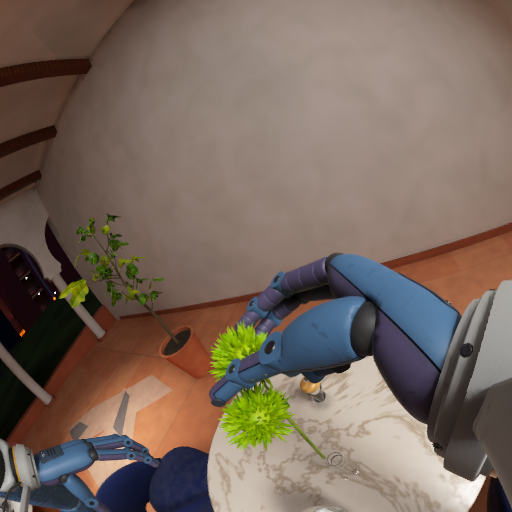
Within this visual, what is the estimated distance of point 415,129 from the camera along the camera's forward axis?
3.992ft

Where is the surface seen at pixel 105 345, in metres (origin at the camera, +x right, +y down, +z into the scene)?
(-3.016, 1.794, 3.671)

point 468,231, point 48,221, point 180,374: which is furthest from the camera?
point 48,221

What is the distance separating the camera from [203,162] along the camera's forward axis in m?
1.923

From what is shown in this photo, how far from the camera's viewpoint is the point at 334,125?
1430 millimetres

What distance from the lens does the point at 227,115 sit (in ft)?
5.323

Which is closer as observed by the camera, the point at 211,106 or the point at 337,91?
the point at 337,91

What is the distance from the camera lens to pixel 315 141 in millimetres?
1545

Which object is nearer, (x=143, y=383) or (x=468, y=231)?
(x=468, y=231)

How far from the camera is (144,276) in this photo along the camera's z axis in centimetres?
319.0

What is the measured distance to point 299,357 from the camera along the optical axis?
0.095m

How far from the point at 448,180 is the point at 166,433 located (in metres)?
3.098

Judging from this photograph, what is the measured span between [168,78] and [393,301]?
2337 mm

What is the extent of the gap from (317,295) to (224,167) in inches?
76.02

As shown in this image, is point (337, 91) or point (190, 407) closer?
point (337, 91)

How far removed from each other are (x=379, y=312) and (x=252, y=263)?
2307mm

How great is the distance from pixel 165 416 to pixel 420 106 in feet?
10.718

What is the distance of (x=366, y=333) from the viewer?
0.242 ft

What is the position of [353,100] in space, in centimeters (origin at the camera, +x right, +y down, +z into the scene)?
(69.8, -111.3, 127.7)

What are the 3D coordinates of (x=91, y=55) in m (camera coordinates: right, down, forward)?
(-1.962, -2.391, 1.459)

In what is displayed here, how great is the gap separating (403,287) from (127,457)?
14.82 inches

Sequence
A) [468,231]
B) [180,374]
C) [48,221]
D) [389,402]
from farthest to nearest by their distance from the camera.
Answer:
[48,221]
[180,374]
[468,231]
[389,402]

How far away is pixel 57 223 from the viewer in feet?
11.427
